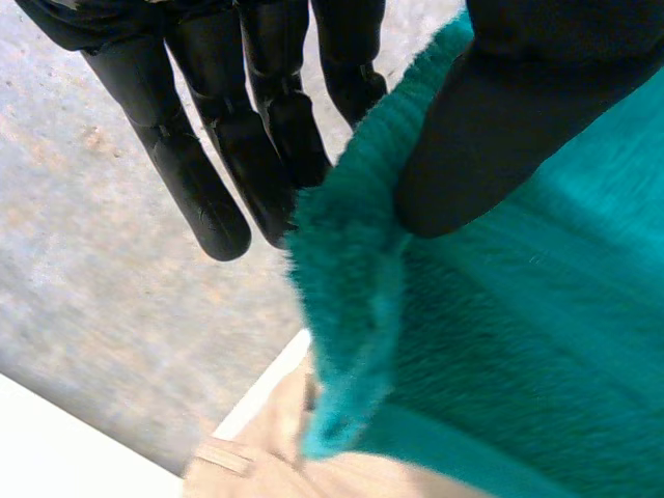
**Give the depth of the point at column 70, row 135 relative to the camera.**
54.1 cm

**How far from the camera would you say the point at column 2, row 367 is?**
55.2 cm

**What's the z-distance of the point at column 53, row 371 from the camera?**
57.1 cm

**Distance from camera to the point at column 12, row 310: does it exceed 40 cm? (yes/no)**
Yes

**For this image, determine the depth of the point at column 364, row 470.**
30.5 cm

